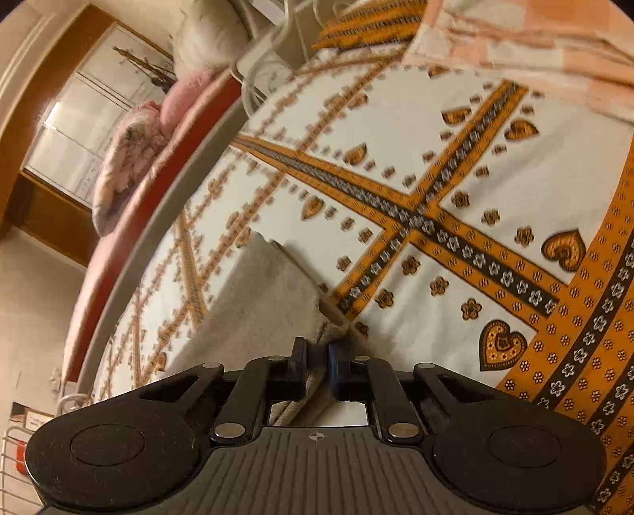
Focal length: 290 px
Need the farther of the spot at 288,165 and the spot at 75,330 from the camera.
The spot at 75,330.
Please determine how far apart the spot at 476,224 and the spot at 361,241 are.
8.0 centimeters.
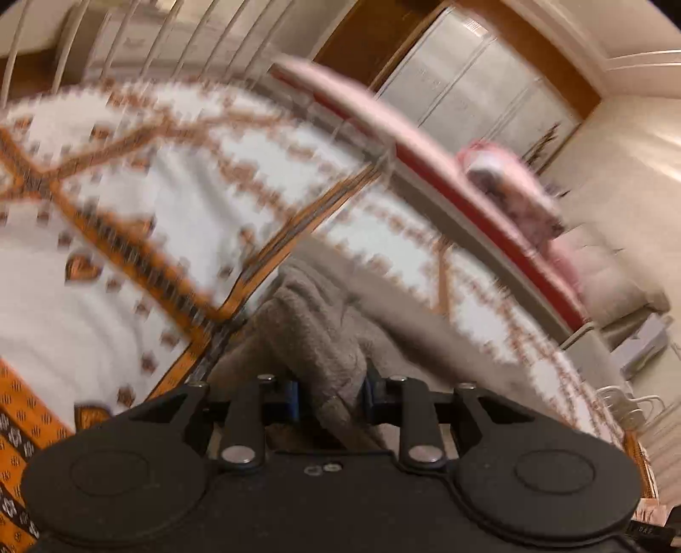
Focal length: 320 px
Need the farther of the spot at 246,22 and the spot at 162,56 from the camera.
The spot at 246,22.
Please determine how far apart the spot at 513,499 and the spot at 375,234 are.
36.5 centimeters.
